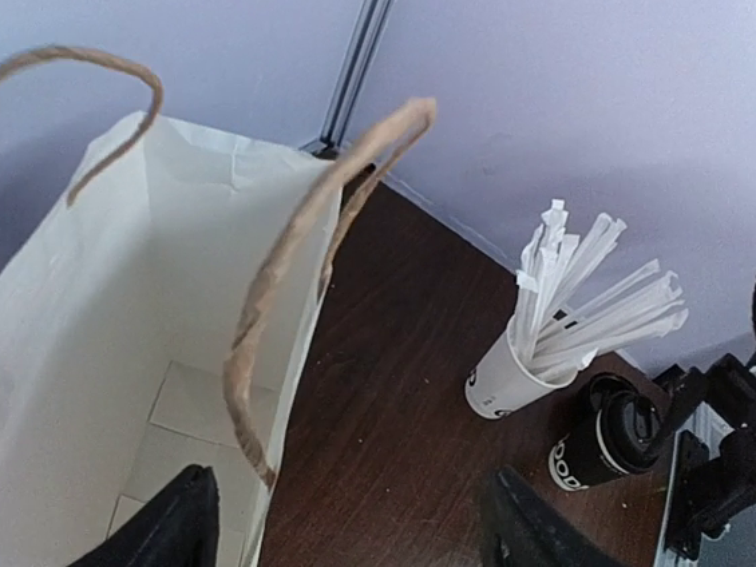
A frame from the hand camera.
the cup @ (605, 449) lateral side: Right
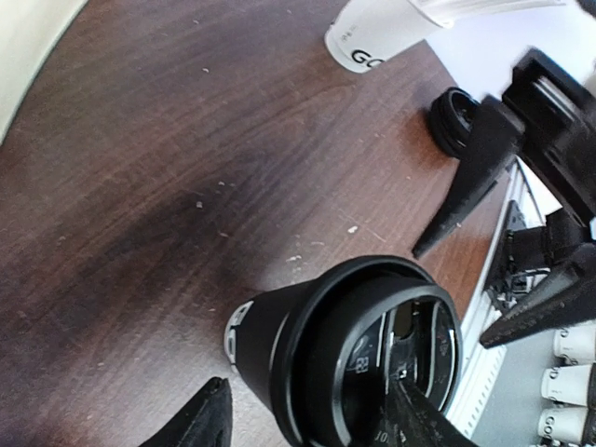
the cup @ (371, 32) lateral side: Right
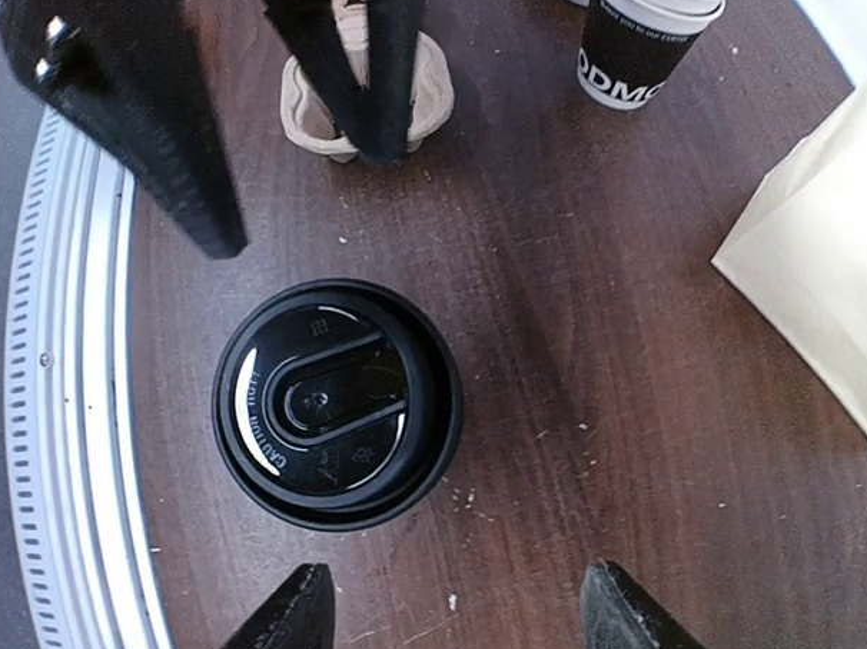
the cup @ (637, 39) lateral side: Right
